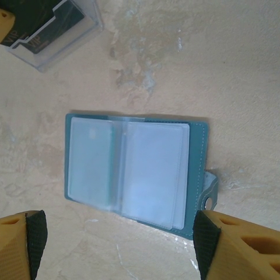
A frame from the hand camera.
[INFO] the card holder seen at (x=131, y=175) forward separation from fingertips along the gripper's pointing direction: 11.9cm
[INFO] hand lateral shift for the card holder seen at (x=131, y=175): right: 1.1cm
